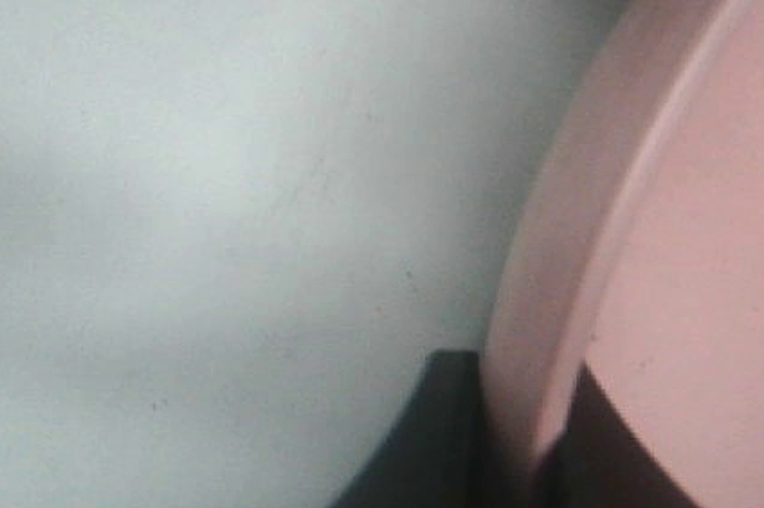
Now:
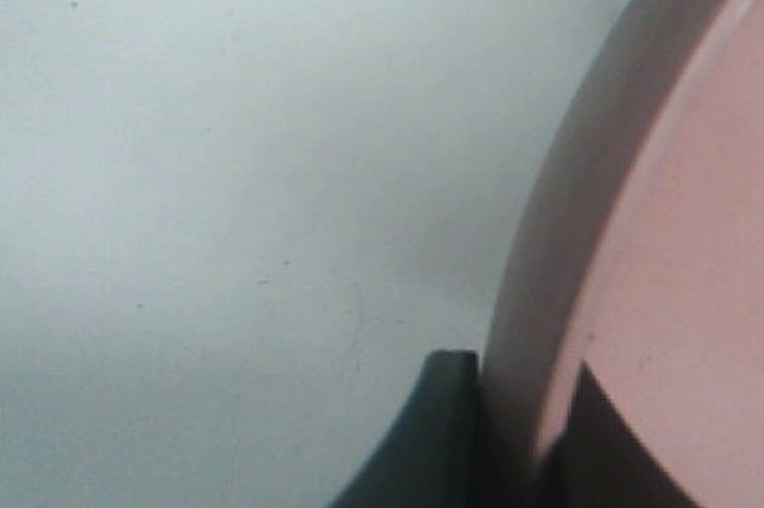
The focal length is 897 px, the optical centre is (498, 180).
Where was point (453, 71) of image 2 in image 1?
out of view
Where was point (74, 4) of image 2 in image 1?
out of view
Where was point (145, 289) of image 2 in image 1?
out of view
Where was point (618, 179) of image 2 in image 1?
moved
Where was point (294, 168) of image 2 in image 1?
out of view
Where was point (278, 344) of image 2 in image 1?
out of view
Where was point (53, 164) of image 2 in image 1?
out of view
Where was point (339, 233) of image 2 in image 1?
out of view
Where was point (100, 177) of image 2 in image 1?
out of view
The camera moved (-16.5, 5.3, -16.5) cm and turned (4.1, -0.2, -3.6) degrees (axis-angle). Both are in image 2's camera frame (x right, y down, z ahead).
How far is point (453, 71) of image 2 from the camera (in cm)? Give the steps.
Same point in image 1: out of view, so can't triangulate
Estimated depth ~ 26.4 cm
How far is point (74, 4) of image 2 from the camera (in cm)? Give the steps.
Same point in image 1: out of view, so can't triangulate
Estimated depth ~ 20.4 cm
